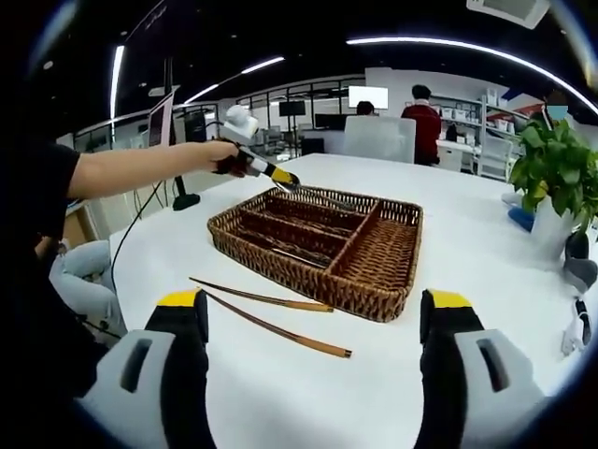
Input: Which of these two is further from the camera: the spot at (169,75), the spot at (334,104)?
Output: The spot at (334,104)
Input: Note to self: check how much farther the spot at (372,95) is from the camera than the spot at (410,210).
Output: 214.8 centimetres
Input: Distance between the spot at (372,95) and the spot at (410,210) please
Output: 284.4 centimetres
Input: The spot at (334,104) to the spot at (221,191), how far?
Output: 503.5 centimetres
